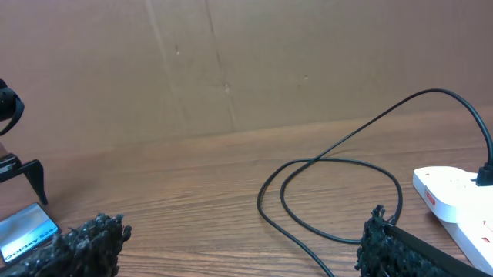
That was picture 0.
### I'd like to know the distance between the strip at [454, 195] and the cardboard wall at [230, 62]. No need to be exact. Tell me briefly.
Close to 485 mm.

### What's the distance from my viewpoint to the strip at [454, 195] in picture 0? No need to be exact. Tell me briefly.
260 mm, roughly.

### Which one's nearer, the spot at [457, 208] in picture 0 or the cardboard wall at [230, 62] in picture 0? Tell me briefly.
the spot at [457, 208] in picture 0

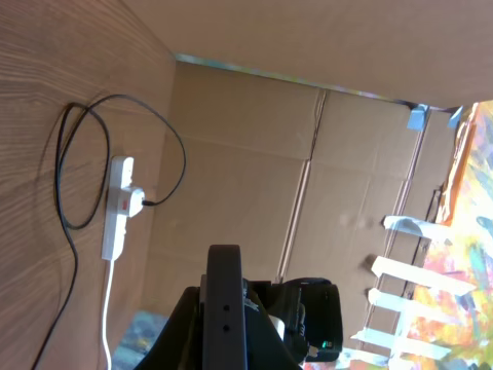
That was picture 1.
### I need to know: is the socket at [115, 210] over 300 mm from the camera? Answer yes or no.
Yes

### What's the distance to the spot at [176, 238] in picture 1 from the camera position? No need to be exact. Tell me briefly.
Around 1049 mm.

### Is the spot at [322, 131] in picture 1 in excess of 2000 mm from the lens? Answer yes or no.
No

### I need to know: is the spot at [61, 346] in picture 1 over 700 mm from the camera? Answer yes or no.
No

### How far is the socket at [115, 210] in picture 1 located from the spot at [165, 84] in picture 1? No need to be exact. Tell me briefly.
I'd say 414 mm.

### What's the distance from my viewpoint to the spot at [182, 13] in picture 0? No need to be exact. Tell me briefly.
It's about 568 mm away.

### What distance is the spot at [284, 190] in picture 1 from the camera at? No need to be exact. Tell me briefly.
Its depth is about 1025 mm.

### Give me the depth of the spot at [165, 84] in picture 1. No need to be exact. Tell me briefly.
The depth is 880 mm.

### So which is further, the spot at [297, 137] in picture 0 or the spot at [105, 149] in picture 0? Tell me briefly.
That's the spot at [105, 149] in picture 0.

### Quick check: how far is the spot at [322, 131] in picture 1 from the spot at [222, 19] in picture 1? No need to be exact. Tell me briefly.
I'd say 531 mm.

